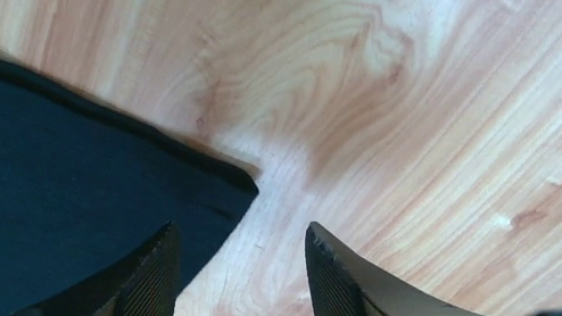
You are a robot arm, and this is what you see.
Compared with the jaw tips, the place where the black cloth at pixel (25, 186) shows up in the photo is higher.
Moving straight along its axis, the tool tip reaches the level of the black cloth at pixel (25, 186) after 1 inch.
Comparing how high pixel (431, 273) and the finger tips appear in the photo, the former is lower.
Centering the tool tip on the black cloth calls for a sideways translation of 3 inches left.
